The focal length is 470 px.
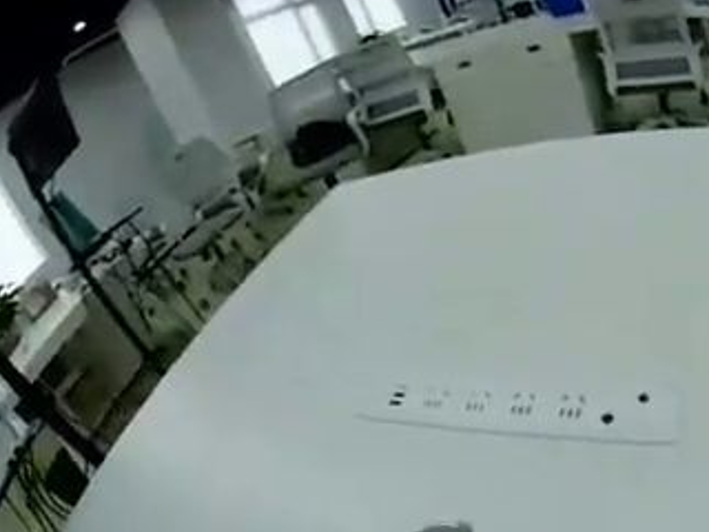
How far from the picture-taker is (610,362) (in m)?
0.36

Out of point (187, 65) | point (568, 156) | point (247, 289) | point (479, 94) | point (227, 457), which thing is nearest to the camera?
point (227, 457)

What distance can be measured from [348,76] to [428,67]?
1.667ft

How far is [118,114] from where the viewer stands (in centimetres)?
421.0

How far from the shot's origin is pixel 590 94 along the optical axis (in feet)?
7.29

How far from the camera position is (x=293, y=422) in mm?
497

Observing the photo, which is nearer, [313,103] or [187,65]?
[313,103]

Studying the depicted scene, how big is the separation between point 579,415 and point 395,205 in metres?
0.59

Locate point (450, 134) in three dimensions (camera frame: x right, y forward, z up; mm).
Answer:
(657, 3248, 965)

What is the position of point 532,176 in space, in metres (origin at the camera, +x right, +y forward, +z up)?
(0.284, 0.720, 0.154)

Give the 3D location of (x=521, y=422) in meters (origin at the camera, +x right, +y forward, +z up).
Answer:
(0.137, 0.355, -0.129)

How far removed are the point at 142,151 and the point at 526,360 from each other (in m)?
4.80

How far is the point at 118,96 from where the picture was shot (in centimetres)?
420.6

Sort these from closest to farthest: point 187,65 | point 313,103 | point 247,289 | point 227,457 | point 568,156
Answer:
point 227,457 → point 568,156 → point 247,289 → point 313,103 → point 187,65

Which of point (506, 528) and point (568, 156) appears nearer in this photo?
point (506, 528)

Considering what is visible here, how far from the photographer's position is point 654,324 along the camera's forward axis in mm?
365

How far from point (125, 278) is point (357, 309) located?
206.3cm

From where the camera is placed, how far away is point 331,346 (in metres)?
0.58

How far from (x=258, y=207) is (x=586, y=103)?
257.2 cm

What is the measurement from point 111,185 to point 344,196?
13.061 ft

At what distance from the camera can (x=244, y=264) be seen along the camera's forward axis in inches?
132.71

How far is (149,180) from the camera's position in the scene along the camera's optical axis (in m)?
4.44

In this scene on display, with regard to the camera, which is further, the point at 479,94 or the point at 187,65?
the point at 187,65
